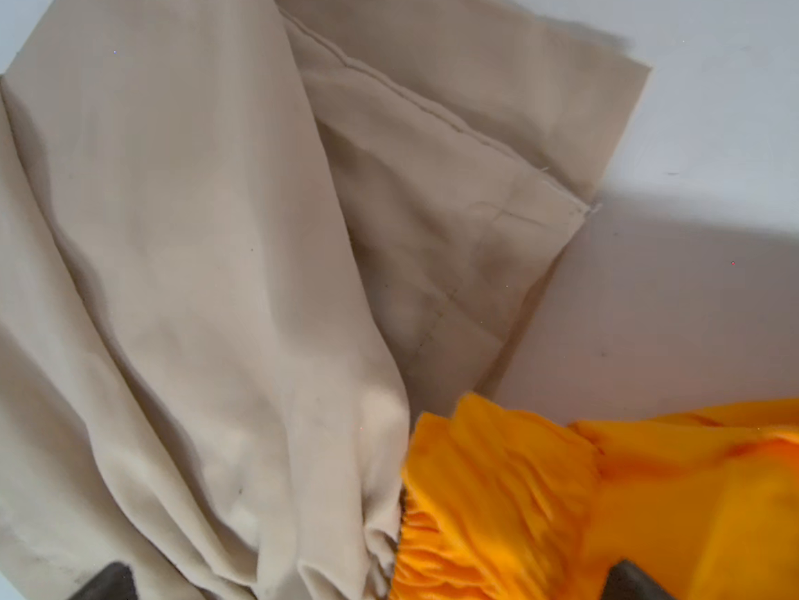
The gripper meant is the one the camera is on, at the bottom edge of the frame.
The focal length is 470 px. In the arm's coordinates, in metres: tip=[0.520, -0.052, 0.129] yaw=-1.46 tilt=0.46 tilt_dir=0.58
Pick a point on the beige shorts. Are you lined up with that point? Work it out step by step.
Beige shorts: pixel (149, 315)
Going straight down, the gripper lands at: (396, 487)
Gap right in the picture: about -0.085 m
Gap up in the picture: about 0.048 m
Picture right, in the arm's axes = (cos(yaw), sin(yaw)) = (cos(-1.46), sin(-1.46)) = (0.111, -0.994)
Picture up, in the arm's axes = (-sin(yaw), cos(yaw)) = (0.994, 0.111)
Move = gap right * picture right + gap up * picture up = -0.085 * (0.111, -0.994) + 0.048 * (0.994, 0.111) = (0.038, 0.090) m
Goal = tip + move = (0.520, -0.052) + (0.038, 0.090) = (0.558, 0.038) m
Length of the move = sqrt(0.038^2 + 0.090^2) = 0.098 m
Lined up (within 0.02 m)? 0.098 >= 0.02, so no
